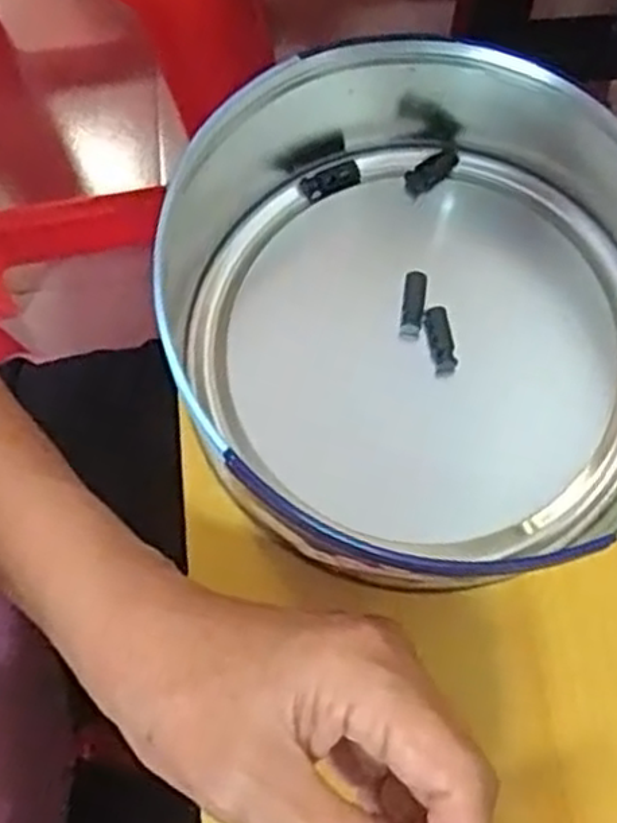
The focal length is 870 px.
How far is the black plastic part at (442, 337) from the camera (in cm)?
35.0
